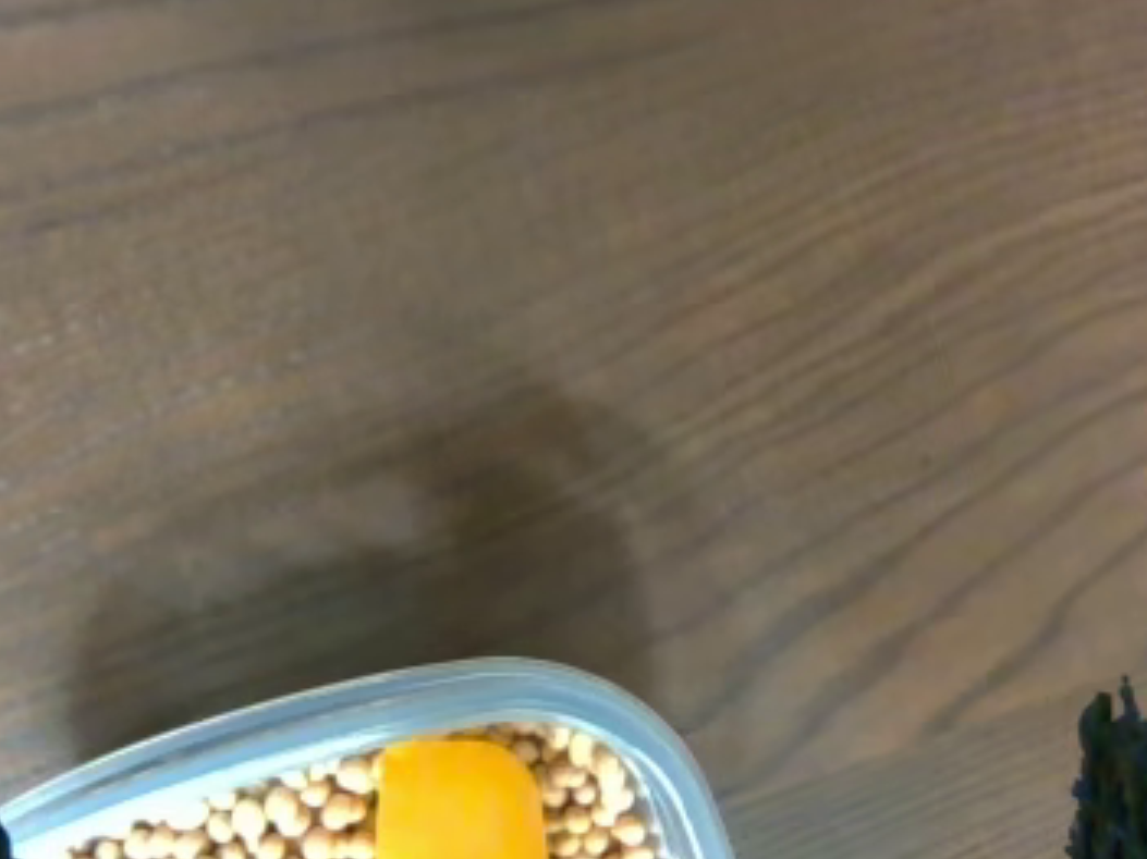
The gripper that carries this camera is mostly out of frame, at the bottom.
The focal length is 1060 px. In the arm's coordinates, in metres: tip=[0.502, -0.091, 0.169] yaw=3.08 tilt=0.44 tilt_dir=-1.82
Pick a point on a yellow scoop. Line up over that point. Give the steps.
Yellow scoop: at (462, 811)
Spot straight below the gripper: (458, 650)
Error right in the image ≈ 0.001 m
Error up in the image ≈ -0.027 m
Image right, in the arm's axes = (cos(yaw), sin(yaw)) = (cos(3.08), sin(3.08)) = (-0.998, 0.062)
Image up, in the arm's axes = (-sin(yaw), cos(yaw)) = (-0.062, -0.998)
Move = error right × image right + error up × image up = 0.001 × (-0.998, 0.062) + (-0.027) × (-0.062, -0.998) = (0.001, 0.027) m
Target = tip + move = (0.502, -0.091) + (0.001, 0.027) = (0.503, -0.064) m
Length of the move = √(0.001² + 0.027²) = 0.027 m
Lined up before the move (within 0.02 m)? 0.027 ≥ 0.02, so no
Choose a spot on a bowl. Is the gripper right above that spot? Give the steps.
Bowl: at (236, 749)
Spot straight below the gripper: (458, 650)
Error right in the image ≈ -0.042 m
Error up in the image ≈ -0.019 m
Image right, in the arm's axes = (cos(yaw), sin(yaw)) = (cos(3.08), sin(3.08)) = (-0.998, 0.062)
Image up, in the arm's axes = (-sin(yaw), cos(yaw)) = (-0.062, -0.998)
Move = error right × image right + error up × image up = -0.042 × (-0.998, 0.062) + (-0.019) × (-0.062, -0.998) = (0.043, 0.016) m
Target = tip + move = (0.502, -0.091) + (0.043, 0.016) = (0.545, -0.075) m
Length of the move = √(0.043² + 0.016²) = 0.046 m
Lined up (within 0.02 m)? 0.046 ≥ 0.02, so no
